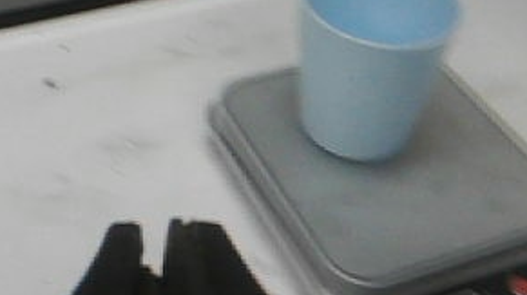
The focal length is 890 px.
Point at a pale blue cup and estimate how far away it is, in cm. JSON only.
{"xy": [379, 17], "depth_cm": 45.1}
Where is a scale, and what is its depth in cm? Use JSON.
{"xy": [455, 274], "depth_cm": 41.5}
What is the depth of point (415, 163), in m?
0.453
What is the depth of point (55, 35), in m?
0.580
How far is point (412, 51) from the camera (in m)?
0.390
